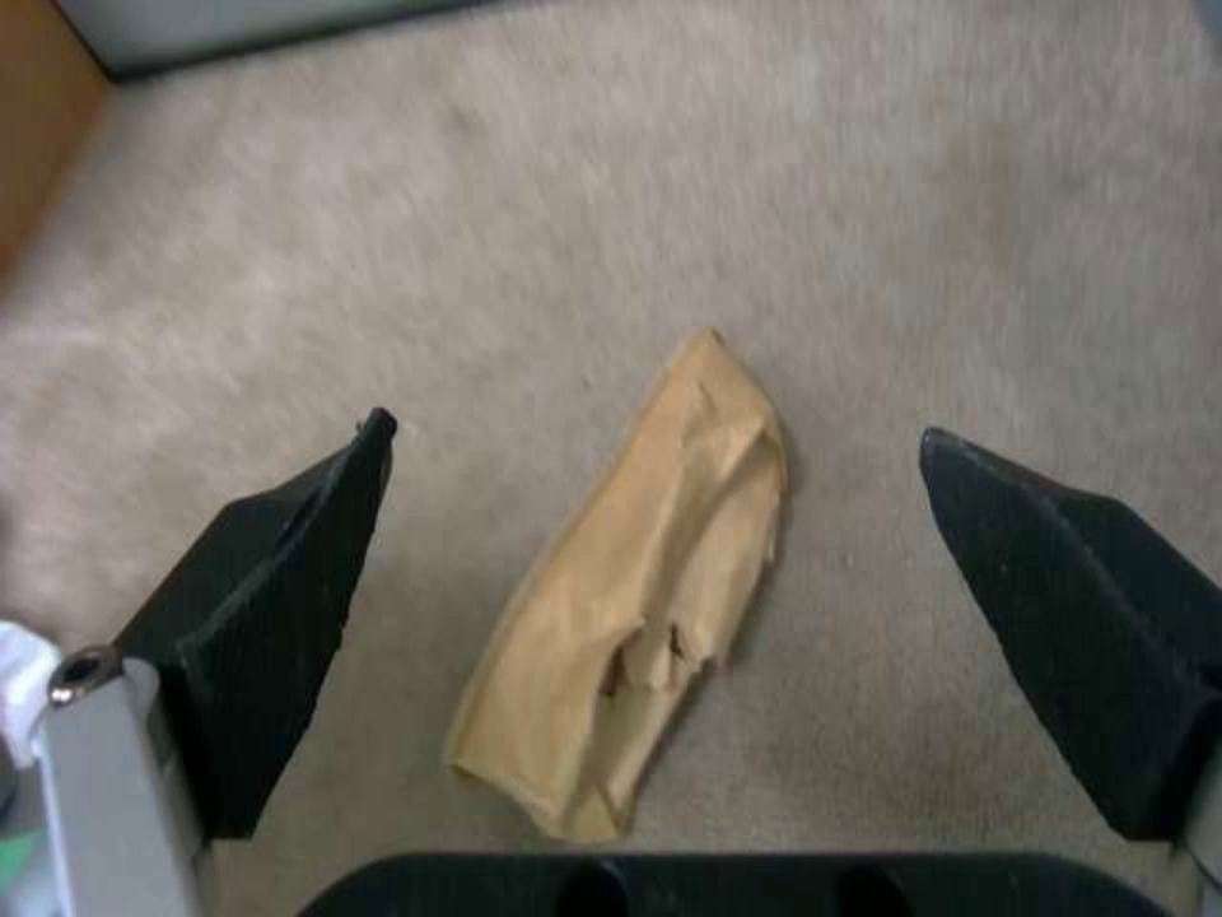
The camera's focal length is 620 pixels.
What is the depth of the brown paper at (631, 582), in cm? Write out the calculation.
True span ≈ 7.8 cm
Edge pixels: (559, 540), (730, 641)
Span in the image = √((730 - 559)² + (641 - 540)²) = 199 px
Depth = focal length · true span / span in the image = 620 · 7.8 / 199 = 24.3 cm
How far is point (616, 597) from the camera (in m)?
0.243
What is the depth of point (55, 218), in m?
0.543
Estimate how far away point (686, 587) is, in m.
0.251
